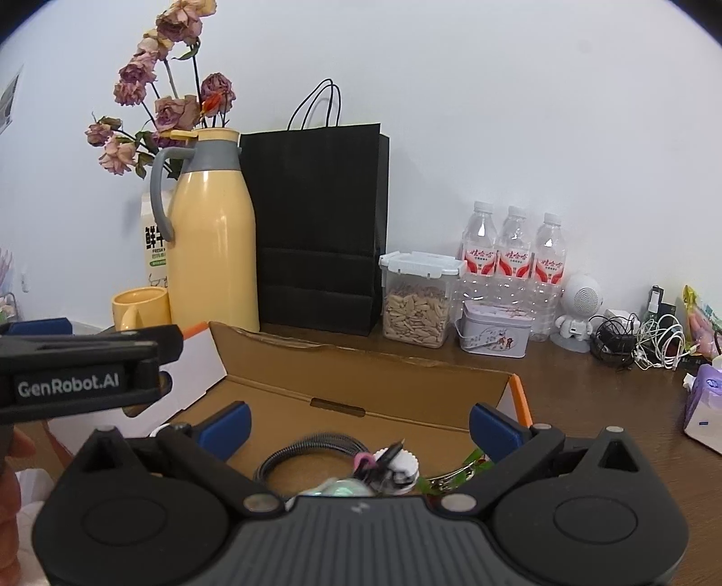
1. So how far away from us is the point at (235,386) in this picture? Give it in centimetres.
It's roughly 36.3cm from the lens.
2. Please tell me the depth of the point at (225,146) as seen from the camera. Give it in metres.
0.393m.
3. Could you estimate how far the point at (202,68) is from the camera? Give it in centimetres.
53.5cm from the camera.
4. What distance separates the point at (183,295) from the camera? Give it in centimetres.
That's 42.2cm.
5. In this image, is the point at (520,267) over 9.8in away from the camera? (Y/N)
Y.
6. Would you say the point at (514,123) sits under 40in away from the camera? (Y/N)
Y.
